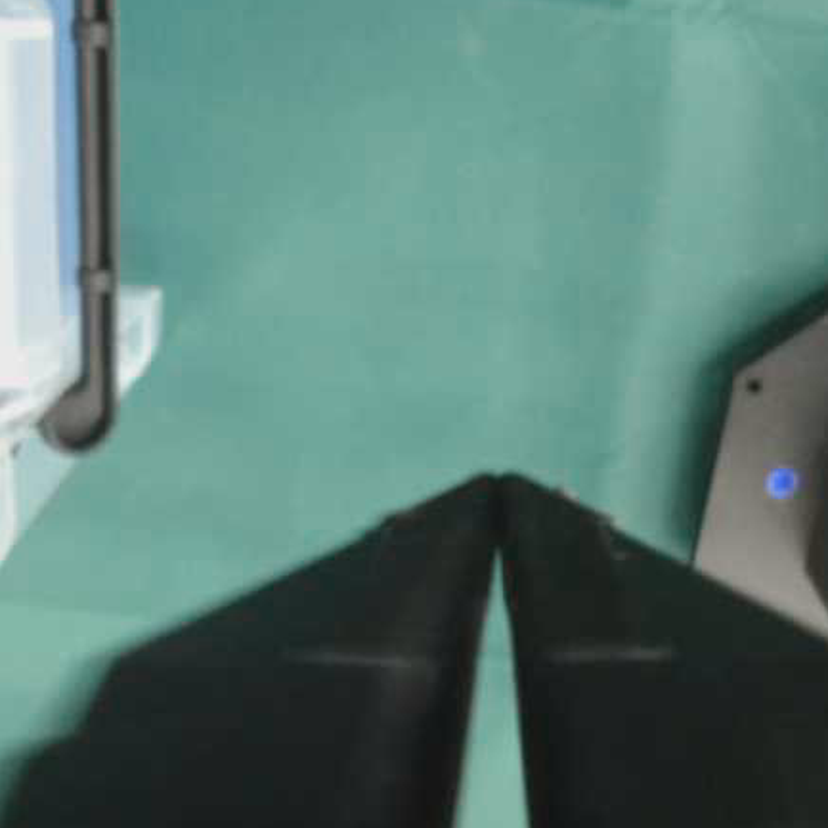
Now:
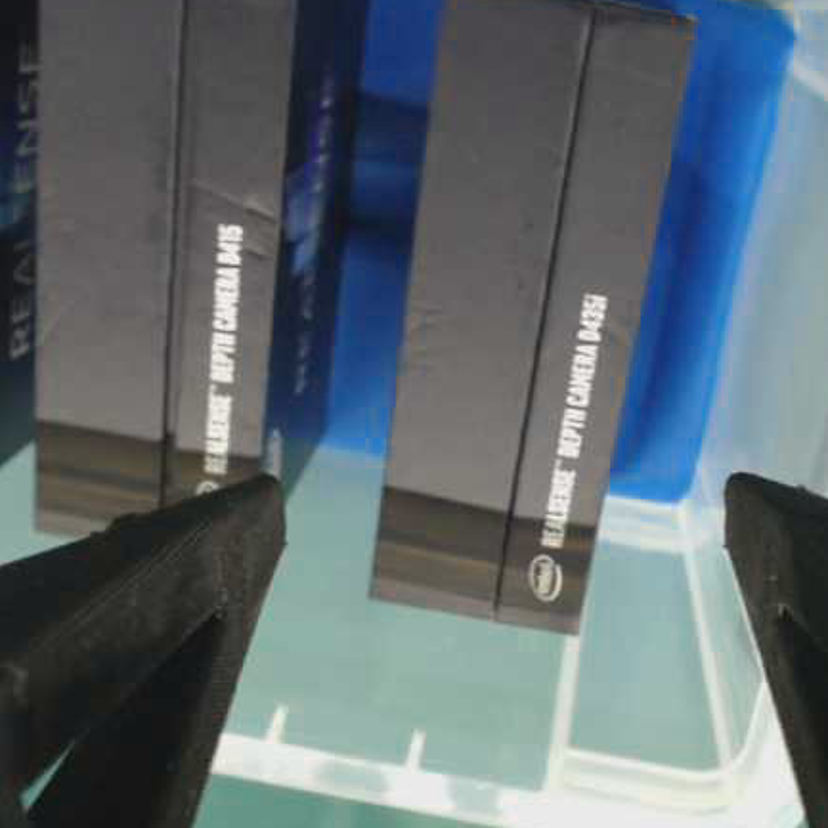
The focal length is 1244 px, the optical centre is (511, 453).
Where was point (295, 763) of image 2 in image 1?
out of view
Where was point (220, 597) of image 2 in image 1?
on the gripper
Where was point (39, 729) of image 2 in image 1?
on the gripper
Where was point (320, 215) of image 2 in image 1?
out of view
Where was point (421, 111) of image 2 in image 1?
out of view
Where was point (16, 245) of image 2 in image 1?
out of view
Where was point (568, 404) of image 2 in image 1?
out of view
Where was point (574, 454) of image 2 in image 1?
out of view
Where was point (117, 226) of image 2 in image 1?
out of view
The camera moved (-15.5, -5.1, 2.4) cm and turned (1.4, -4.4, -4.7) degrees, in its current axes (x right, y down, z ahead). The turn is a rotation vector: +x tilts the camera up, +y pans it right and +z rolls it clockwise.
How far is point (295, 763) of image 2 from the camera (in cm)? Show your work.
In image 1: out of view, so can't triangulate
Estimated depth ≈ 26.7 cm
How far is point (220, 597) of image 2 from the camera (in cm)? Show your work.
In image 1: it moves with the camera, so can't triangulate
Estimated depth ≈ 13.9 cm
